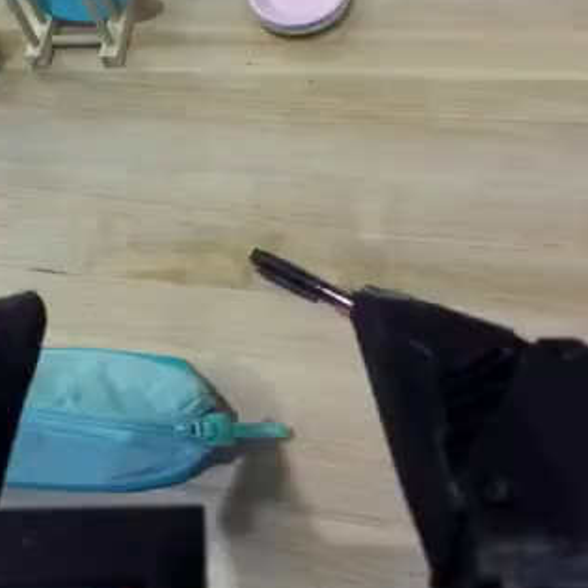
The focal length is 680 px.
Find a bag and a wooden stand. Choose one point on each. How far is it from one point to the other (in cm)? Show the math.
Bag: pixel (125, 425), depth ≈ 36.0 cm
Wooden stand: pixel (51, 32), depth ≈ 58.8 cm
Gap in the image plane ≈ 29.6 cm
Depth gap = 58.8 − 36.0 = 22.8 cm
Total distance = √(gap in the image plane² + depth gap²) = √(29.6² + 22.8²) = 37.4 cm
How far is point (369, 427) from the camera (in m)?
0.415
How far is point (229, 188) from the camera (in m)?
0.503
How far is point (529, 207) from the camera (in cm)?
45.0
